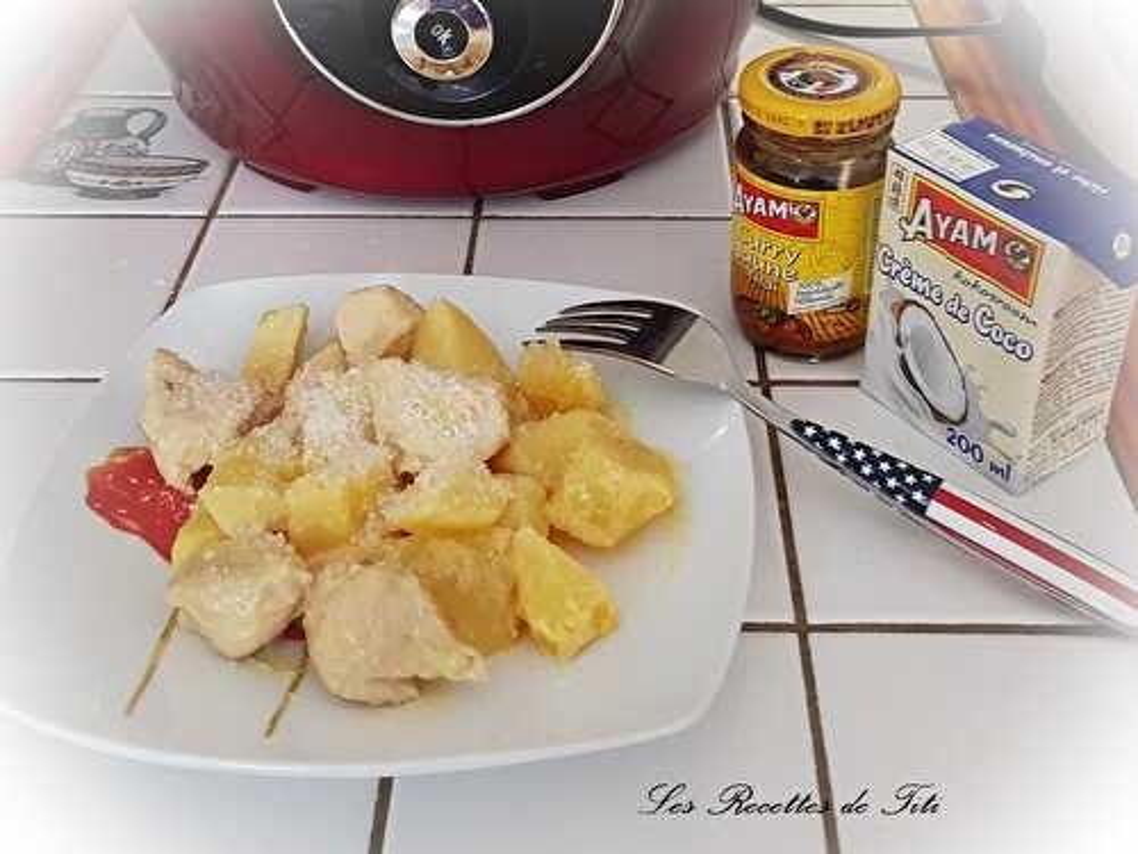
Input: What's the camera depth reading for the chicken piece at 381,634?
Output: Maybe 24.3 inches.
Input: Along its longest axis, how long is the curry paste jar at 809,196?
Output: I'd put the curry paste jar at 809,196 at 4.1 inches.
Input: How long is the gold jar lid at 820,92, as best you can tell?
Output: It measures roughly 2.1 inches.
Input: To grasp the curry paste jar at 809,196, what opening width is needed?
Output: I'd say 1.9 inches.
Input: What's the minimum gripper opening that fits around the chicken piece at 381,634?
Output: I'd estimate 1.5 inches.
